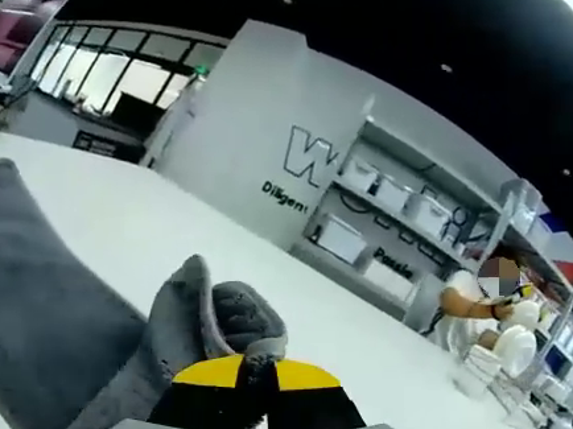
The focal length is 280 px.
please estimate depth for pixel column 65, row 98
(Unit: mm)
2039 millimetres
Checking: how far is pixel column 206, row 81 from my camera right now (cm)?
270.6 centimetres
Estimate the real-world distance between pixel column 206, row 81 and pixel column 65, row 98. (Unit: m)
1.566 metres
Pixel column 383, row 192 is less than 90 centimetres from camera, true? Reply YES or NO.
NO
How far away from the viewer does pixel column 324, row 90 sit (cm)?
273.3 centimetres
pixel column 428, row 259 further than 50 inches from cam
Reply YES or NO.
YES
